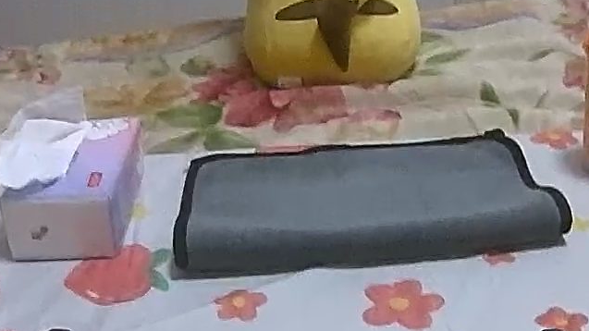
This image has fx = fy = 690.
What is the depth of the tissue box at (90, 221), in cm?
53.0
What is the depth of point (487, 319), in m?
0.439
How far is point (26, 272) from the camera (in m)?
0.496
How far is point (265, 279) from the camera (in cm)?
48.7
